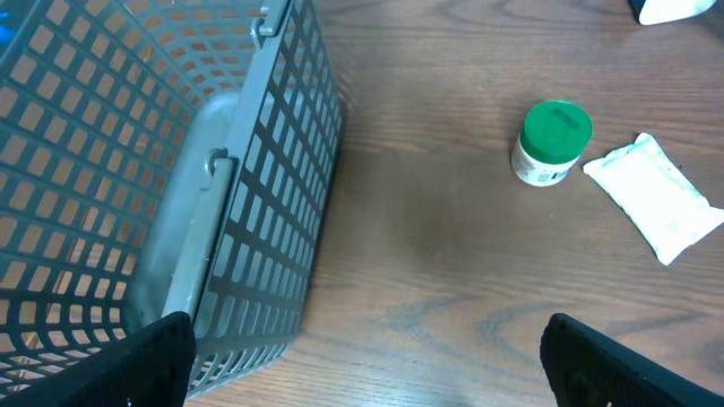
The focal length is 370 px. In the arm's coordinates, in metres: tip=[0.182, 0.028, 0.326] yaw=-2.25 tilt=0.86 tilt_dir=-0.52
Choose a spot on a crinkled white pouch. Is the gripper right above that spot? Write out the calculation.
Crinkled white pouch: at (647, 185)
Spot straight below the gripper: (419, 349)
Offset right in the picture ≈ 0.264 m
Offset up in the picture ≈ 0.170 m
Picture right, in the arm's axes = (cos(yaw), sin(yaw)) = (cos(-2.25), sin(-2.25)) = (-0.628, -0.778)
Picture up, in the arm's axes = (-sin(yaw), cos(yaw)) = (0.778, -0.628)
Move = offset right · picture right + offset up · picture up = 0.264 · (-0.628, -0.778) + 0.170 · (0.778, -0.628) = (-0.034, -0.312) m
Target = tip + move = (0.182, 0.028) + (-0.034, -0.312) = (0.148, -0.284) m
Distance to move = √((-0.034)² + (-0.312)²) = 0.314 m
Lined up (within 0.02 m)? 0.314 ≥ 0.02, so no
